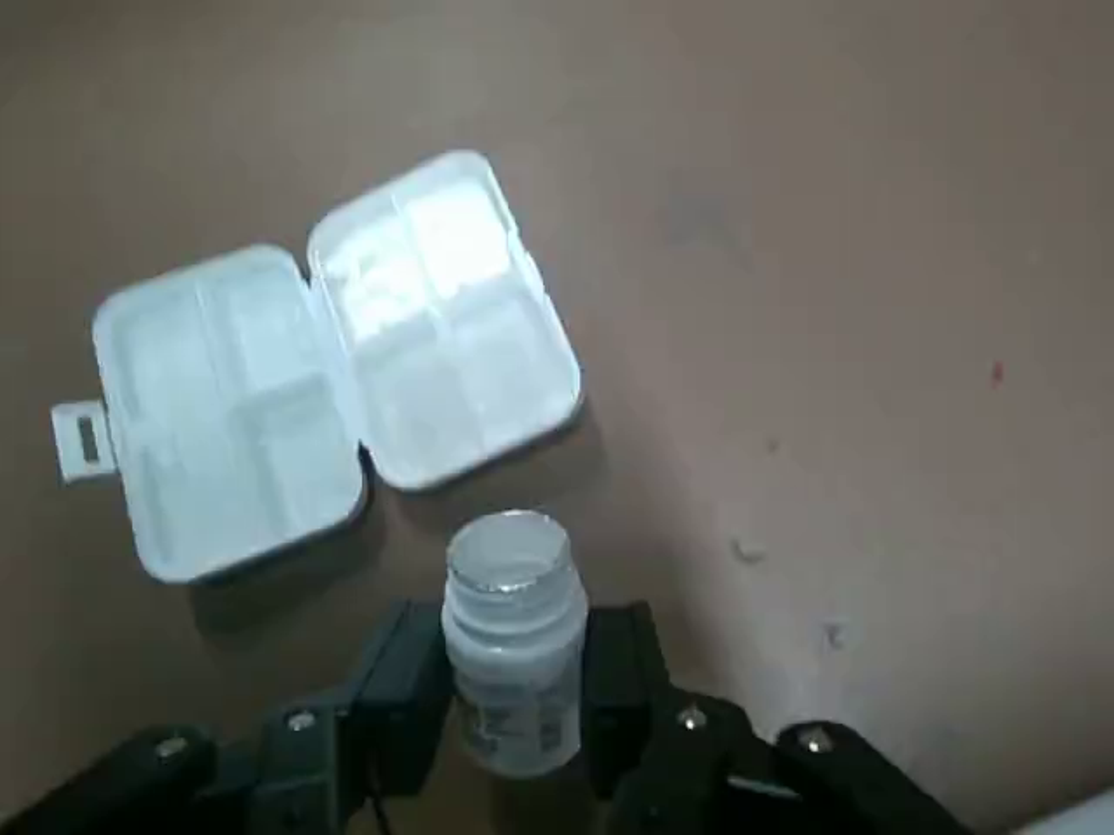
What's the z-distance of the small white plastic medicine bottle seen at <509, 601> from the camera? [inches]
4.8 in.
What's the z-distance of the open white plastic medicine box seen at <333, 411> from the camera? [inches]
9.0 in.
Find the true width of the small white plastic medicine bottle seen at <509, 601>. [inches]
1.0 in.
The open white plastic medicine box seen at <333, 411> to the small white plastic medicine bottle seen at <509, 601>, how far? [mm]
134 mm.
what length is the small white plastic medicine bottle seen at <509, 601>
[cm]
5.9 cm.
